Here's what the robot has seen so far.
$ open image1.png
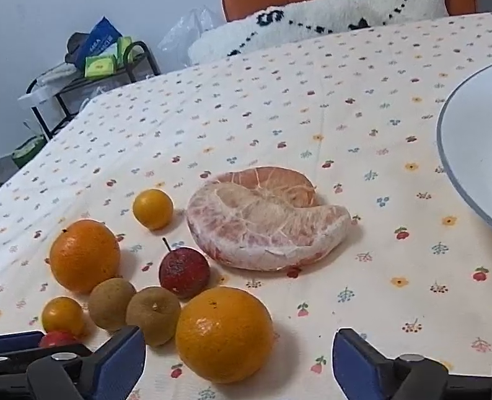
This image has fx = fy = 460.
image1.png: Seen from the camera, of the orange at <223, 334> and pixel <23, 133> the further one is pixel <23, 133>.
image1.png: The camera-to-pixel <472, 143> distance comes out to 211 mm.
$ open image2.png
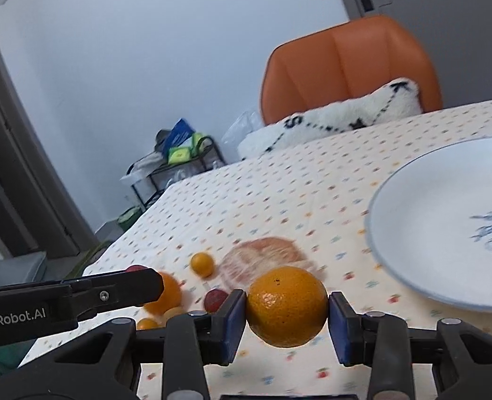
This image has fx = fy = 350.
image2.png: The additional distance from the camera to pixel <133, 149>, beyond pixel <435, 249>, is 2211 mm.
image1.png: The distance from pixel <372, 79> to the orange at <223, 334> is 272 mm.
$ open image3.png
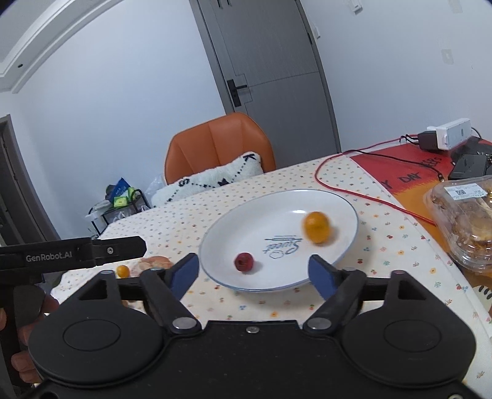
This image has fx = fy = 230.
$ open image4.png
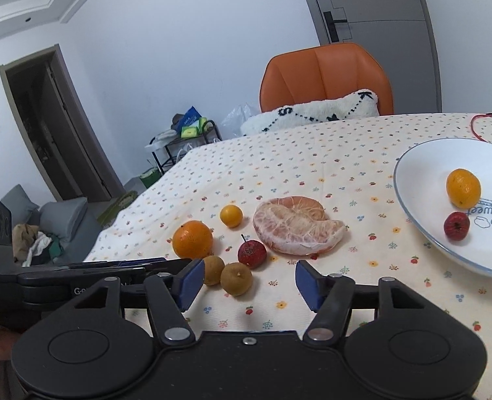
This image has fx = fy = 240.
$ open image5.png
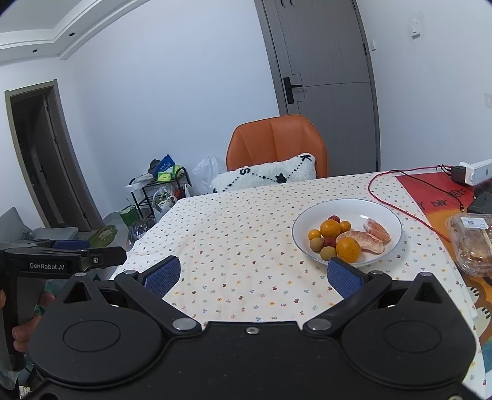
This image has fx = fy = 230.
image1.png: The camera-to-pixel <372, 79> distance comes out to 365 mm.
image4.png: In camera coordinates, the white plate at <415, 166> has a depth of 209 mm.
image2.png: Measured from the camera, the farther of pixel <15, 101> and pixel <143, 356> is pixel <15, 101>.
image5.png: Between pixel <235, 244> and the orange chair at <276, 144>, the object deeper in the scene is the orange chair at <276, 144>.
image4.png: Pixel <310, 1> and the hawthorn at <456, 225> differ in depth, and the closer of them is the hawthorn at <456, 225>.
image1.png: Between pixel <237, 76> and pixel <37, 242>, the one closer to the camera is pixel <37, 242>.
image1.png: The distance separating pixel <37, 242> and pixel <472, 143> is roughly 296 mm.
